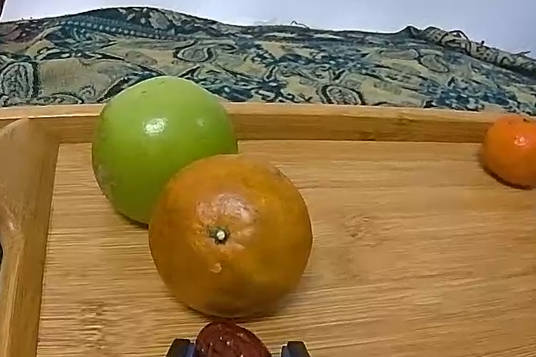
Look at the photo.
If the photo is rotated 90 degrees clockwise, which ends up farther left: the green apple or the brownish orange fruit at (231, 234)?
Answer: the brownish orange fruit
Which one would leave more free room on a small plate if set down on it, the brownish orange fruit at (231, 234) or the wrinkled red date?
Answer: the wrinkled red date
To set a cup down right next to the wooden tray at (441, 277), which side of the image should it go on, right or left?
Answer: right
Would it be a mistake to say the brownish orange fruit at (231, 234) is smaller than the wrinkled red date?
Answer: yes
